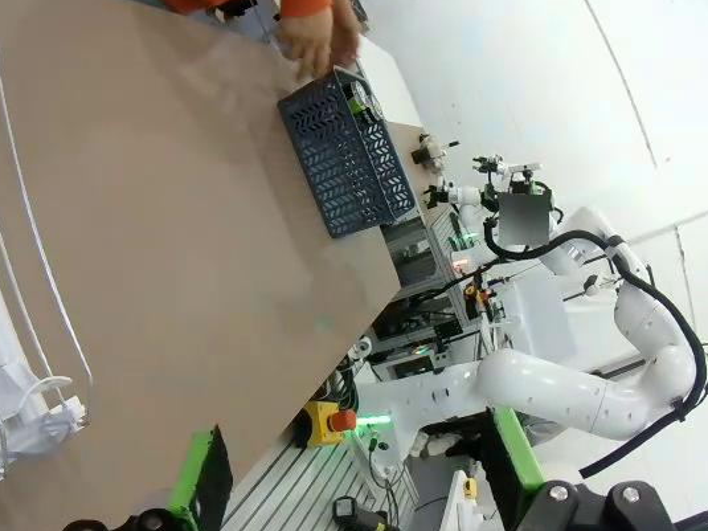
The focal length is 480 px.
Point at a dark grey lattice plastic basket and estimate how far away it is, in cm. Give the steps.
Location: (354, 171)
Opposite edges: (317, 81), (375, 225)
Apparent size = √((375 - 317)² + (225 - 81)²) = 155 px
True size ≈ 27.7 cm
Depth = focal length · true size / apparent size = 480 · 27.7 / 155 = 85.8 cm
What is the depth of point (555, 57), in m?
3.56
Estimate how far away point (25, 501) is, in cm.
26.0
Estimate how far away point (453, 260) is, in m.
2.71
